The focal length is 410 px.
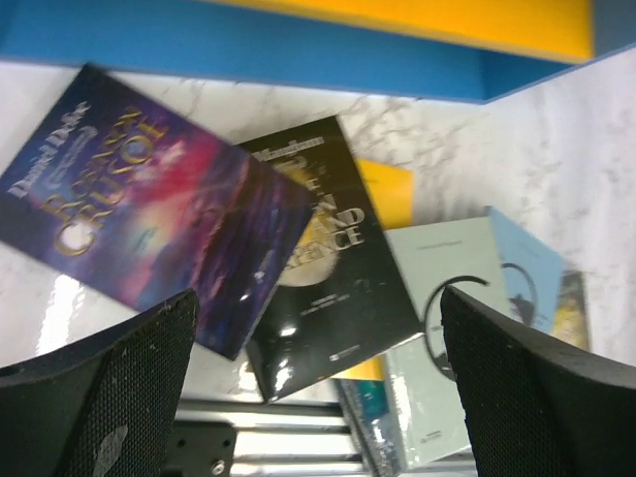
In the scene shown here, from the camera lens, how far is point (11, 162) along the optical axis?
0.299 meters

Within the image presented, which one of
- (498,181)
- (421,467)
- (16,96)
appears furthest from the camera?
(498,181)

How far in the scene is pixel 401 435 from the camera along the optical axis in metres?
0.363

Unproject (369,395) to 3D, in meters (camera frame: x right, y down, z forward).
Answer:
(0.052, 0.160, 0.410)

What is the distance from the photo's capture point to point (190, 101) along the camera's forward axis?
0.367m

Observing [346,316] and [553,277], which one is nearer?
[346,316]

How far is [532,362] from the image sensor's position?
80 millimetres

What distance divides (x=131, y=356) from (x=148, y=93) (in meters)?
0.318

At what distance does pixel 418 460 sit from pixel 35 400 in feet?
1.218

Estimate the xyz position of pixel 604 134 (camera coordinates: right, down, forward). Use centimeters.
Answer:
(44.4, -16.1, 61.5)

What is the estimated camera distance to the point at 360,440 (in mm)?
416

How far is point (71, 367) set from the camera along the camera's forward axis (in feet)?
0.247

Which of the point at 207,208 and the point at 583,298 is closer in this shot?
the point at 207,208

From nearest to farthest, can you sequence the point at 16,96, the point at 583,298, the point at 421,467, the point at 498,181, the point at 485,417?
the point at 485,417, the point at 16,96, the point at 421,467, the point at 498,181, the point at 583,298

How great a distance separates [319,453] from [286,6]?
407 millimetres

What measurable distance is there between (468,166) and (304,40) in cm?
25.0

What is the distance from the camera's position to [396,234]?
0.393 metres

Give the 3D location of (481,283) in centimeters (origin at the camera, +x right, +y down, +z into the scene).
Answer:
(16.8, 4.6, 41.2)

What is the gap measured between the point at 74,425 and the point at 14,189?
0.294 m

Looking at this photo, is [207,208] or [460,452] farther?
[460,452]

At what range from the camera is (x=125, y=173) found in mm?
315

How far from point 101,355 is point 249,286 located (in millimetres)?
245

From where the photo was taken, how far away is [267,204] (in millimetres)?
338
